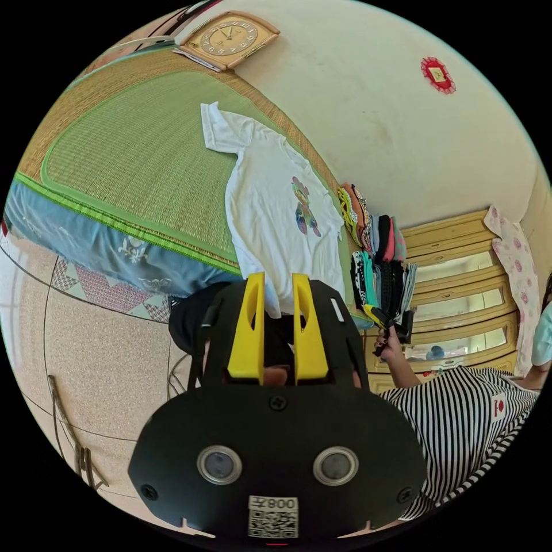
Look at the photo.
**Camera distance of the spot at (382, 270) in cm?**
~131.7 cm

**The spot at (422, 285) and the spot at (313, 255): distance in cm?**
~174.3 cm

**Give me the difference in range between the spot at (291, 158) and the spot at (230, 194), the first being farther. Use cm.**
~30.9 cm

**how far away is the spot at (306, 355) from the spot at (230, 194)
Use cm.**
~39.6 cm

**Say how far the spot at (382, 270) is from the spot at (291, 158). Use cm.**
~122.6 cm

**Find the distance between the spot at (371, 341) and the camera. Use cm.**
~160.7 cm

